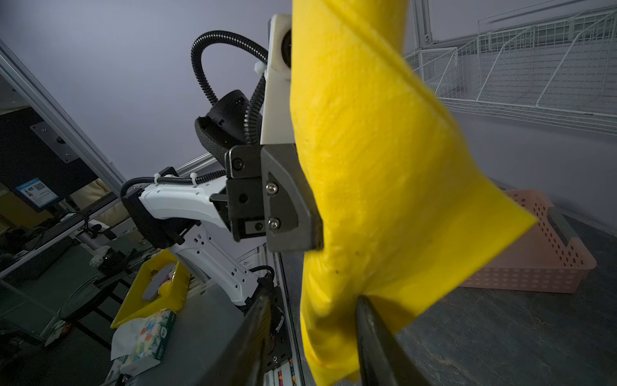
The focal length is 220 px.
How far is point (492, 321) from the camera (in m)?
0.416
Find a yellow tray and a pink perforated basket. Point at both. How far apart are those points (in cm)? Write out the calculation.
Yellow tray: at (164, 303), depth ≈ 71.1 cm
Pink perforated basket: at (532, 258), depth ≈ 46.9 cm
Gap across the image ≈ 99.0 cm
Depth gap = 71.1 - 46.9 = 24.2 cm
Total distance = √(gap across the image² + depth gap²) = √(99.0² + 24.2²) = 101.9 cm
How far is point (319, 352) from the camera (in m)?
0.100
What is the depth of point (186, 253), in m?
0.429
